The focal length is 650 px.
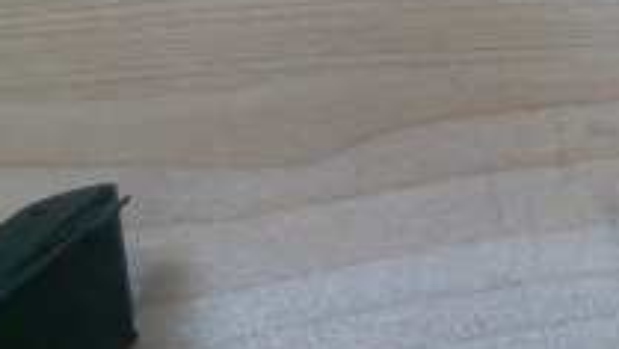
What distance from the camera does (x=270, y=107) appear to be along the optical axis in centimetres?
11.9

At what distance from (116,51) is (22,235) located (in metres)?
0.061

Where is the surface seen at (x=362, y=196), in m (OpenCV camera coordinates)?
(0.009, 0.004, 0.110)

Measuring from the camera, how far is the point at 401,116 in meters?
0.116

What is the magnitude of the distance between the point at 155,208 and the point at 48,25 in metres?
0.048

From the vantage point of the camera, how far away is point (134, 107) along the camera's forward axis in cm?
12.2

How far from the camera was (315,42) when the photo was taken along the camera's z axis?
12.4 centimetres

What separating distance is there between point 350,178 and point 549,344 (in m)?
0.042

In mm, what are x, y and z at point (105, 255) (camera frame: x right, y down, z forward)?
(-25, 10, 81)

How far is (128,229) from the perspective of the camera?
11.0cm

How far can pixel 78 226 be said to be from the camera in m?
0.078

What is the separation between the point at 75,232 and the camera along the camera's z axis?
0.252ft

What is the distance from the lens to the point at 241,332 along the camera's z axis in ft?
0.332

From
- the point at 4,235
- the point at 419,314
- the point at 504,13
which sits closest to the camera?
the point at 4,235

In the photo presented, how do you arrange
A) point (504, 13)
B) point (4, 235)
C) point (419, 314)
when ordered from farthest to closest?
point (504, 13)
point (419, 314)
point (4, 235)

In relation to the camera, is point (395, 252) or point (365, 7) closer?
point (395, 252)

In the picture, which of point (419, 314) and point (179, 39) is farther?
point (179, 39)

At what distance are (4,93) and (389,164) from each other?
0.074 metres

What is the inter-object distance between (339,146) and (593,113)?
4.7 cm

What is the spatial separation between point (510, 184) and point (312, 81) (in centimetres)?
4.1

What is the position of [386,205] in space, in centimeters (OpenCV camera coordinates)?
(1.3, 0.5, 10.8)

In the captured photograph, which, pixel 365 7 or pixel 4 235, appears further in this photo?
pixel 365 7

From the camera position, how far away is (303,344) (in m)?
0.099
